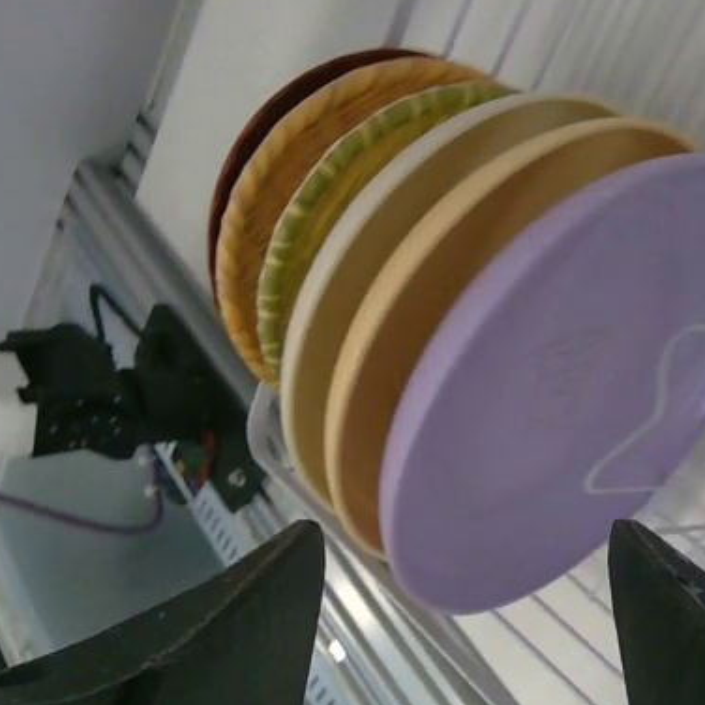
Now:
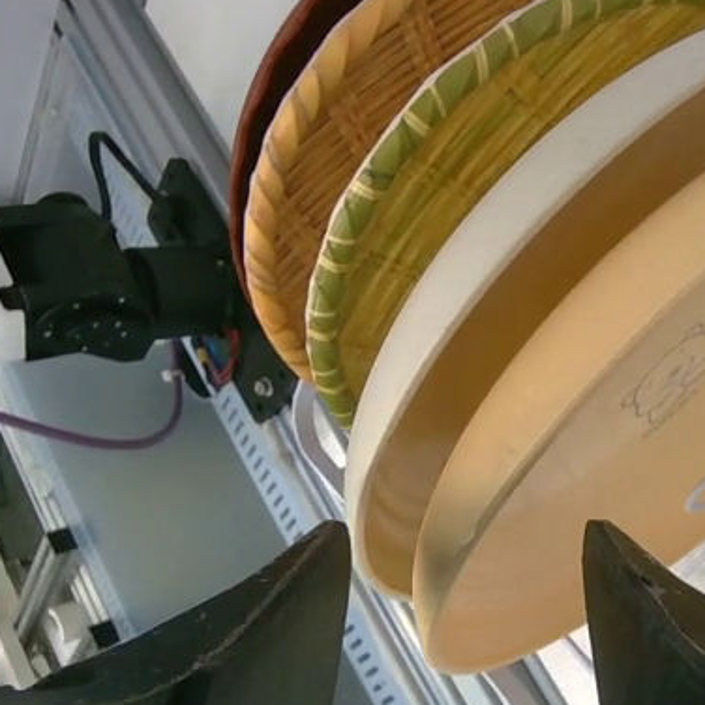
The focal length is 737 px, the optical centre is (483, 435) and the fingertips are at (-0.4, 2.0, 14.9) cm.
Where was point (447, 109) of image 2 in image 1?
[345, 163]
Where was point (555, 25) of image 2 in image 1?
[409, 115]
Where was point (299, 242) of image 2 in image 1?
[255, 266]
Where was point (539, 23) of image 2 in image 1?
[399, 113]
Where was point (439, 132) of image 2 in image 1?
[342, 178]
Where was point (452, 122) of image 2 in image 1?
[350, 174]
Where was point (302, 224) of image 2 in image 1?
[258, 253]
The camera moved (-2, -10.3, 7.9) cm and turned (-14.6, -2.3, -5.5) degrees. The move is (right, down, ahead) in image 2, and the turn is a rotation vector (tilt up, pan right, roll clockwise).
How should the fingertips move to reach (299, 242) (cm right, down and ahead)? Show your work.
In image 1: (255, 266)
Lens distortion: small
Corrected for the turn = (255, 266) rotated by (14.6, 2.3, 5.5) degrees = (294, 32)
Shift in y = 32 − 242 = -210 px
Pixels from centre = 32 − 435 = -403 px
Depth = (focal length × move down − pixels from centre × move ahead) ÷ shift = (737 × (-10.3) − (-403) × 7.9) ÷ (-210) = (-7591.1 − (-3183.7)) ÷ (-210) = -4407.4 ÷ (-210) = 21.0 cm
Right of the camera = (x − centre x) × depth ÷ focal length = (299 − 483) × 21.0 ÷ 737 = -5.2 cm
Down from the camera = (y − centre y) × depth ÷ focal length = (242 − 435) × 21.0 ÷ 737 = -5.5 cm
Offset = (right, down, depth) − fingertips = (-5.2, -5.5, 21.0) − (-0.4, 2.0, 14.9) = (-4.8, -7.5, 6.1) cm
Between the fingers? no
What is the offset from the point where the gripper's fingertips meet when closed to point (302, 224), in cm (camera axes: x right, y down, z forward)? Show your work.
In image 1: (258, 253)
Lens distortion: small
Corrected for the turn = (258, 253) rotated by (14.6, 2.3, 5.5) degrees = (298, 17)
Shift in y = 17 − 224 = -207 px
Pixels from centre = 17 − 435 = -418 px
Depth = (focal length × move down − pixels from centre × move ahead) ÷ shift = (737 × (-10.3) − (-418) × 7.9) ÷ (-207) = (-7591.1 − (-3302.2)) ÷ (-207) = -4288.9 ÷ (-207) = 20.7 cm
Right of the camera = (x − centre x) × depth ÷ focal length = (302 − 483) × 20.7 ÷ 737 = -5.1 cm
Down from the camera = (y − centre y) × depth ÷ focal length = (224 − 435) × 20.7 ÷ 737 = -5.9 cm
Offset = (right, down, depth) − fingertips = (-5.1, -5.9, 20.7) − (-0.4, 2.0, 14.9) = (-4.7, -7.9, 5.8) cm
Between the fingers? no
